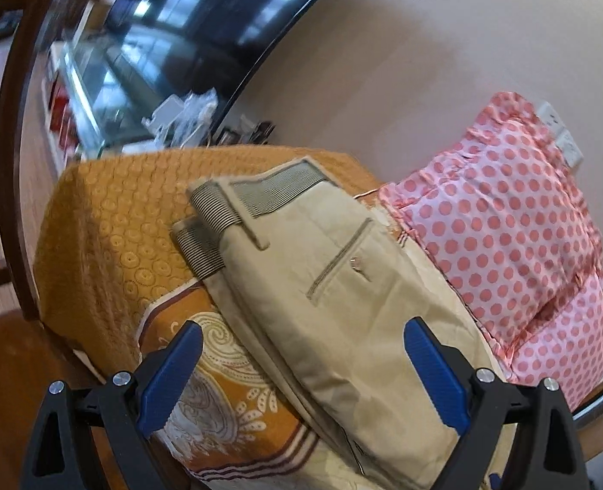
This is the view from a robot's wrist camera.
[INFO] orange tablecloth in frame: yes
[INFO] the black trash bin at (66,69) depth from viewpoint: no black trash bin in this image
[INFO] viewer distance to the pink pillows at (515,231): 41.2 cm
